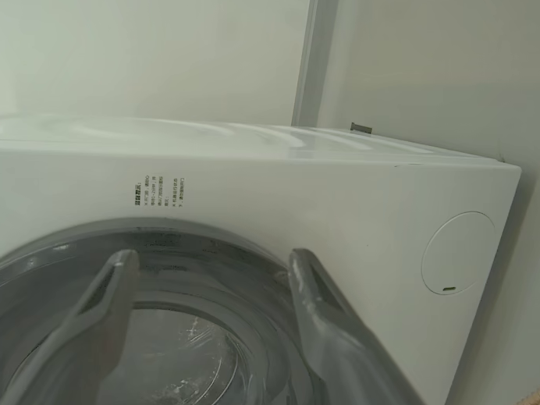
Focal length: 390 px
<question>depth of point <100, 168></question>
<answer>Looking through the camera, point <100, 168> is about 260 millimetres away.</answer>
<question>Camera distance of point <178, 188>?</question>
<answer>The camera depth at point <178, 188> is 281 millimetres.</answer>
<question>Depth to point <262, 166>, please.</question>
<answer>Along the camera's viewing axis, point <262, 166> is 297 millimetres out.</answer>
<question>What depth would a depth sensor at the camera report for point <230, 200>?</question>
<answer>From the lens, point <230, 200> is about 296 millimetres away.</answer>
<question>Point <75, 244> — depth?</question>
<answer>The camera sees point <75, 244> at a depth of 251 millimetres.</answer>
